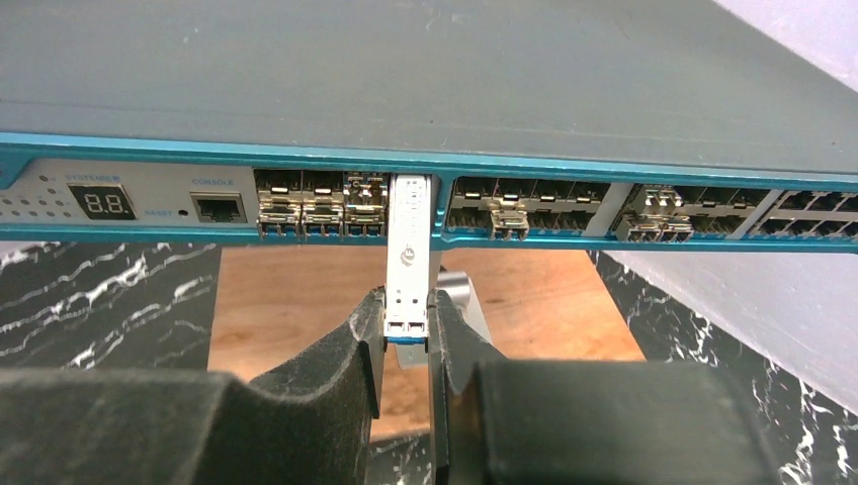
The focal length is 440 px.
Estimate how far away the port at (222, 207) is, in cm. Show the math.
Real size: about 1.6 cm
Edge pixels: (195, 207), (243, 207)
Apparent size = 243 - 195 = 48 px
Distance = focal length * real size / apparent size = 440 * 1.6 / 48 = 14.7 cm
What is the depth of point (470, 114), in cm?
16.1
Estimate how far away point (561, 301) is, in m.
0.505
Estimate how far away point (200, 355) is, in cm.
40.4
